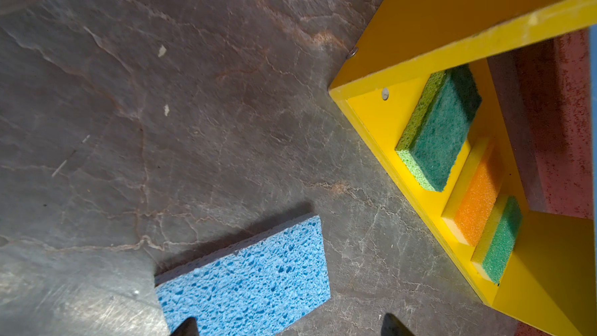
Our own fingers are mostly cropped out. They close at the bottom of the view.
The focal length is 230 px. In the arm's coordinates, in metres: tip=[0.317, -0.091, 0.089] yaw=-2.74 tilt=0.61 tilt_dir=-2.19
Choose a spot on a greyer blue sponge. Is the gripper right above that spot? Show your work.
Greyer blue sponge: pixel (249, 289)
Spot straight below the gripper: (236, 265)
Offset right in the picture ≈ 0.009 m
Offset up in the picture ≈ -0.018 m
Picture right, in the arm's axes = (cos(yaw), sin(yaw)) = (cos(-2.74), sin(-2.74)) = (-0.920, -0.391)
Picture up, in the arm's axes = (-sin(yaw), cos(yaw)) = (0.391, -0.920)
Move = offset right * picture right + offset up * picture up = 0.009 * (-0.920, -0.391) + (-0.018) * (0.391, -0.920) = (-0.015, 0.013) m
Target = tip + move = (0.317, -0.091) + (-0.015, 0.013) = (0.302, -0.078) m
Length of the move = sqrt((-0.015)^2 + 0.013^2) = 0.01985 m
Lined up (within 0.02 m)? 0.01985 < 0.02, so yes
